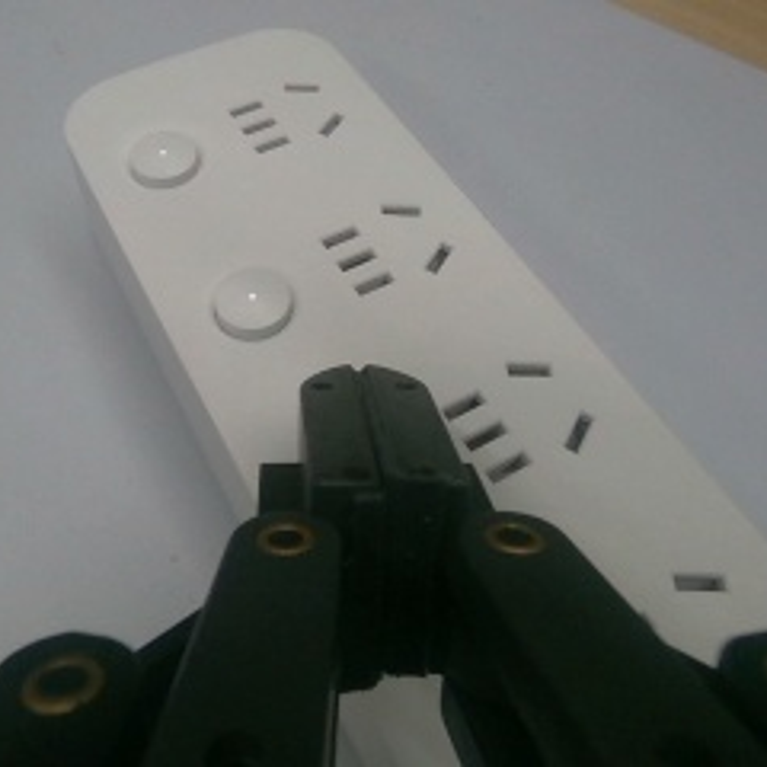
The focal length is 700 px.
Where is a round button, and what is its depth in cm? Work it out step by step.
Position in the image: (254, 295)
Opposite edges: (215, 305), (292, 305)
Apparent span = 292 - 215 = 77 px
Physical span ≈ 1.4 cm
Depth = focal length * physical span / apparent span = 700 * 1.4 / 77 = 12.7 cm
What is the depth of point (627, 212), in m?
0.182
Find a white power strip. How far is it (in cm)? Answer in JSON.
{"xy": [305, 250], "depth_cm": 13.4}
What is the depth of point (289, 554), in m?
0.062
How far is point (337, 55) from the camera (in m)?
0.163
